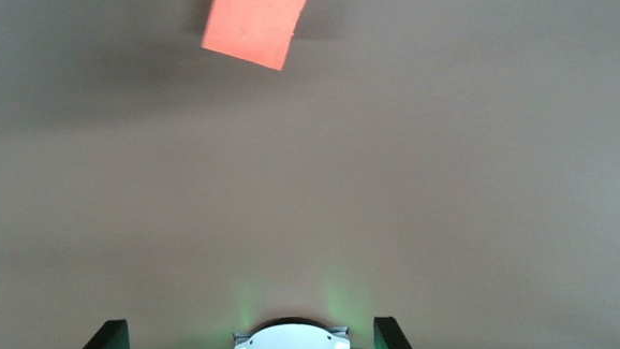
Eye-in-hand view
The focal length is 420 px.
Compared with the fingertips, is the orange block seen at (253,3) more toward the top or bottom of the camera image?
Top.

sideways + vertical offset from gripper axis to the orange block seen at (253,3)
0.5 cm left, 15.7 cm up.

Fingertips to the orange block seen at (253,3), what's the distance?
About 20.4 cm.

